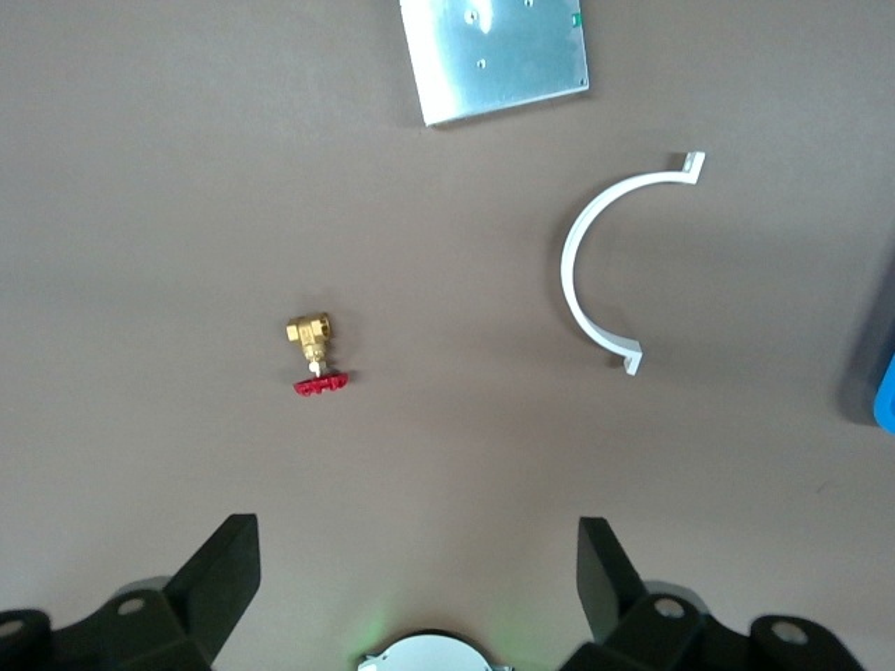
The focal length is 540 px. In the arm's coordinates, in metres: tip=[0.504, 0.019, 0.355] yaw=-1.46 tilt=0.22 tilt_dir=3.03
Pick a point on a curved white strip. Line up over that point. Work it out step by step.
Curved white strip: at (623, 345)
Going straight down, the gripper lands at: (459, 292)
Gap right in the image ≈ 0.151 m
Gap up in the image ≈ -0.046 m
Image right, in the arm's axes = (cos(yaw), sin(yaw)) = (cos(-1.46), sin(-1.46)) = (0.111, -0.994)
Image up, in the arm's axes = (-sin(yaw), cos(yaw)) = (0.994, 0.111)
Move = gap right · image right + gap up · image up = 0.151 · (0.111, -0.994) + (-0.046) · (0.994, 0.111) = (-0.029, -0.155) m
New position = tip + move = (0.504, 0.019) + (-0.029, -0.155) = (0.475, -0.136) m
Distance to move = √((-0.029)² + (-0.155)²) = 0.158 m
Already lined up (within 0.02 m)? 0.158 ≥ 0.02, so no
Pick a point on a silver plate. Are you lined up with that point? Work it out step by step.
Silver plate: at (483, 55)
Going straight down, the gripper lands at: (459, 292)
Gap right in the image ≈ 0.022 m
Gap up in the image ≈ 0.195 m
Image right, in the arm's axes = (cos(yaw), sin(yaw)) = (cos(-1.46), sin(-1.46)) = (0.111, -0.994)
Image up, in the arm's axes = (-sin(yaw), cos(yaw)) = (0.994, 0.111)
Move = gap right · image right + gap up · image up = 0.022 · (0.111, -0.994) + 0.195 · (0.994, 0.111) = (0.196, 0.000) m
New position = tip + move = (0.504, 0.019) + (0.196, 0.000) = (0.700, 0.019) m
Distance to move = √(0.196² + 0.000²) = 0.196 m
Lined up (within 0.02 m)? 0.196 ≥ 0.02, so no
